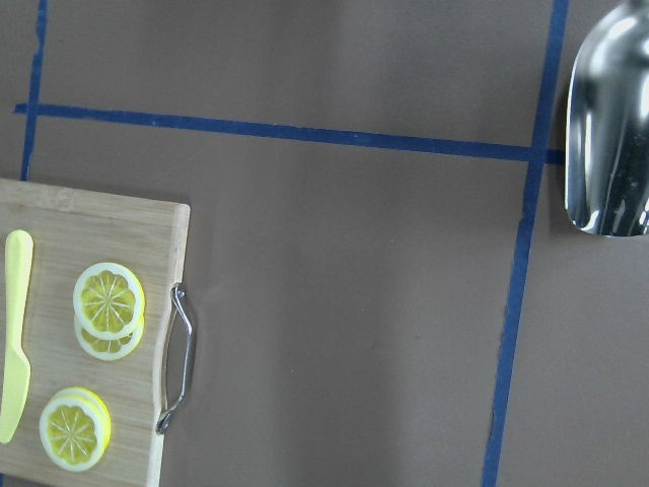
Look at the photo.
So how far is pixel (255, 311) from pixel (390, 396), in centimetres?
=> 12.0 cm
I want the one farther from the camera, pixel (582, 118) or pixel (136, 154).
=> Pixel (136, 154)
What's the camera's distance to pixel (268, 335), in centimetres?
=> 36.2 cm
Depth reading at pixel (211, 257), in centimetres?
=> 36.8 cm
